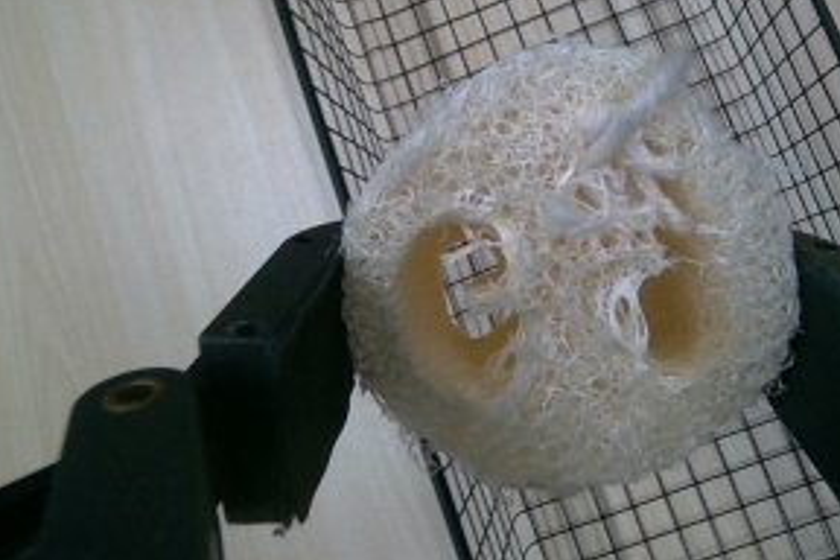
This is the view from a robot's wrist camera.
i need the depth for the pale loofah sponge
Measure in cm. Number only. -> 7.2
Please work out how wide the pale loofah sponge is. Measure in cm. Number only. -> 5.5
